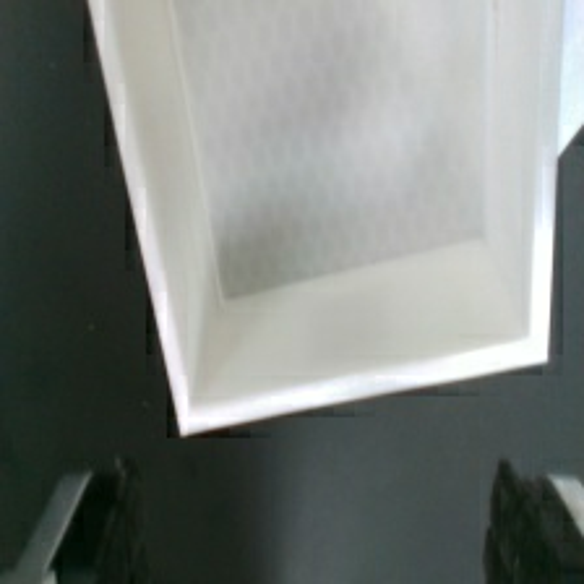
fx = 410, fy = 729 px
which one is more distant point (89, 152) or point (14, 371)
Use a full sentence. Of point (89, 152) and point (14, 371), the more remote from the camera is point (14, 371).
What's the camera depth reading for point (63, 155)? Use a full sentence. Looking through the camera, point (63, 155) is about 15.0 centimetres away.
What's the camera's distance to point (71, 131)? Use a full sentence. From where the picture was taken, point (71, 131) is about 14.7 centimetres away.
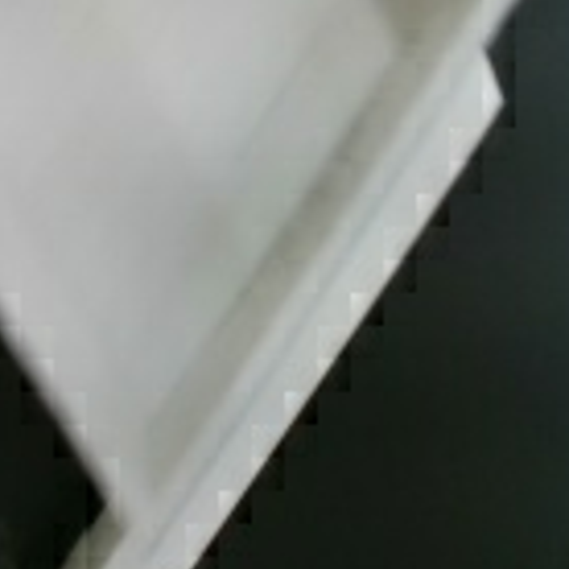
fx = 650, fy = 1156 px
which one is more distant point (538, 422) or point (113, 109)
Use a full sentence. Of point (538, 422) and point (113, 109), the more remote from the camera is point (538, 422).
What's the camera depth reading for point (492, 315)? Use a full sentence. Looking through the camera, point (492, 315) is about 26.0 centimetres away.
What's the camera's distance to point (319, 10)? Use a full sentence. From where the picture was taken, point (319, 10) is about 23.1 centimetres away.
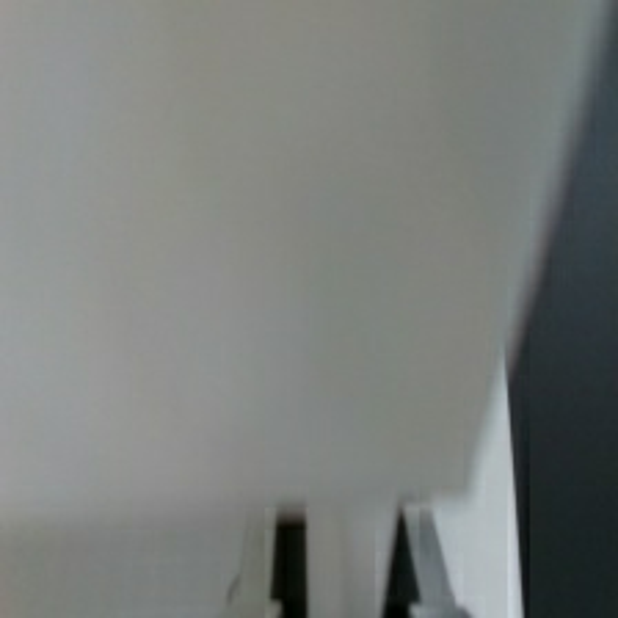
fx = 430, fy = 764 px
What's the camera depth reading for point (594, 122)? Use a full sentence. Looking through the camera, point (594, 122) is about 16.5 centimetres away.
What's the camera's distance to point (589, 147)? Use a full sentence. From where the picture was taken, point (589, 147) is about 16.3 centimetres away.
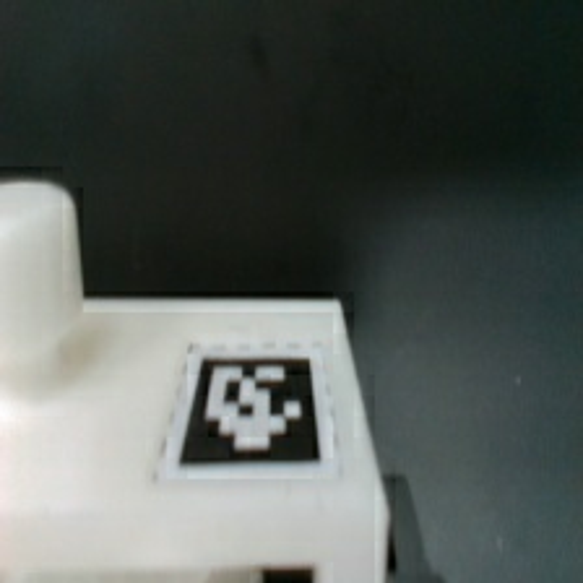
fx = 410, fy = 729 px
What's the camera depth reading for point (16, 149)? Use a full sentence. Looking through the camera, point (16, 149) is about 10.4 centimetres away.
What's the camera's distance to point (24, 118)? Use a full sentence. From where the picture was taken, point (24, 118) is about 10.3 centimetres away.
